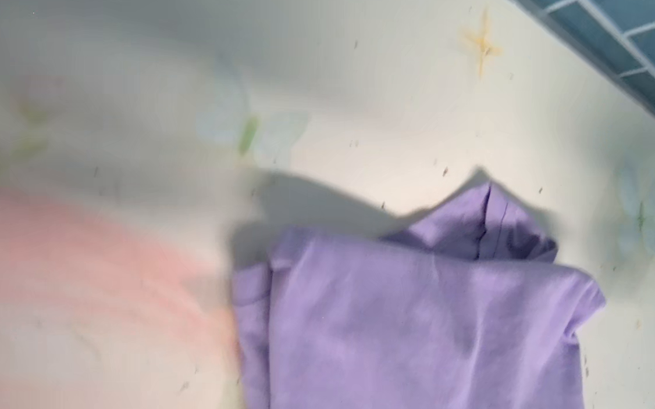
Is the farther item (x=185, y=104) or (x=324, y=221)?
(x=324, y=221)

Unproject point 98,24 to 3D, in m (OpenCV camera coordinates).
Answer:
(-0.069, -0.052, 0.150)

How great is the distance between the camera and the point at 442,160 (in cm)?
21.8

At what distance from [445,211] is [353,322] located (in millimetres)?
91

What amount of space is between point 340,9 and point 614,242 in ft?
1.028

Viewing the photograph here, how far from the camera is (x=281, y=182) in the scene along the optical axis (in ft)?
0.578

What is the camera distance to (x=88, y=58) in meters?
0.149

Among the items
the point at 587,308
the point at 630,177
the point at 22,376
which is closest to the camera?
the point at 22,376

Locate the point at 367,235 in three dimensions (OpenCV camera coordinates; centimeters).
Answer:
(2.1, 1.5, 19.5)

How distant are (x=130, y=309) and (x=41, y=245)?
3.1cm

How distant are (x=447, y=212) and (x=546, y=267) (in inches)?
2.50

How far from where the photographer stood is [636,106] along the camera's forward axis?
1.082ft

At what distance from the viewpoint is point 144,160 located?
15.5 cm

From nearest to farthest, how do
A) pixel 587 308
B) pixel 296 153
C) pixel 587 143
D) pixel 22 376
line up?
1. pixel 22 376
2. pixel 296 153
3. pixel 587 308
4. pixel 587 143

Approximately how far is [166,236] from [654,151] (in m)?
0.445

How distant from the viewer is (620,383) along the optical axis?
34.4 cm

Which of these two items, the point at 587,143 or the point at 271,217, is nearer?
the point at 271,217

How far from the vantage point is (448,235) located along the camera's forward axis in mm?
216

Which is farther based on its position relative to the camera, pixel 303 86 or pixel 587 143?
pixel 587 143

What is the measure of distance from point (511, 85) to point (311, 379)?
207 mm

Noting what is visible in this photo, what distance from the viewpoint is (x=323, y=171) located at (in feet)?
0.606

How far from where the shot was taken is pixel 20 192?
14.1 centimetres

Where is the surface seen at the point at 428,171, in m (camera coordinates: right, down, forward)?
(0.057, -0.016, 0.213)
